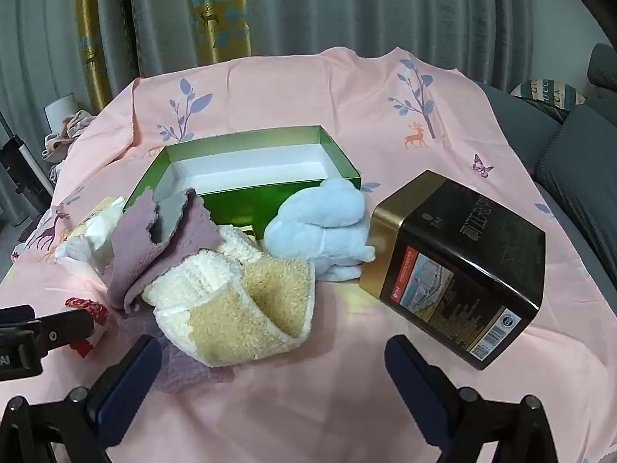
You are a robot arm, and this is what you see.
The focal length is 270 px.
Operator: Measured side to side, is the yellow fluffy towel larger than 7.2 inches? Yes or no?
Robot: no
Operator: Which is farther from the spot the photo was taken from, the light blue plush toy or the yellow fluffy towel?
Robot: the light blue plush toy
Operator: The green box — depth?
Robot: 17 inches
